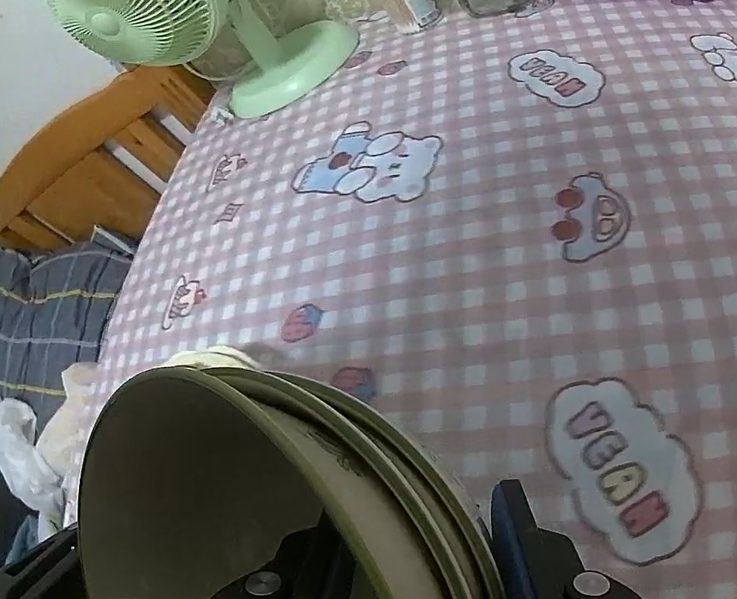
(1) Checking: how far is the spot at 625,580 from the spot at 437,87, in centimeters? Round it. Tell me briefly.
Solution: approx 39 centimeters
(2) From the camera, how far is the spot at 546,473, in centimeters? Round it. Tell me briefly.
Solution: Estimated at 20 centimeters.
(3) Estimate depth: the spot at 320,539. (in centimeters) Round it. Tell me briefly.
Solution: About 8 centimeters.
(4) nearer the camera? the spot at 646,225 or the spot at 625,580
Tell me briefly.
Solution: The spot at 625,580 is in front.
(5) what depth is the spot at 525,440 at
(in centimeters) Round it. Tell me briefly.
Solution: 21 centimeters from the camera.
(6) Between the spot at 320,539 and the spot at 646,225, what's the distance, in centimeters? Round it. Tell me briefly.
Solution: Roughly 25 centimeters.
(7) distance from camera to the spot at 437,87, in centimeters? Round it. Tell me briefly.
Solution: 39 centimeters, roughly.
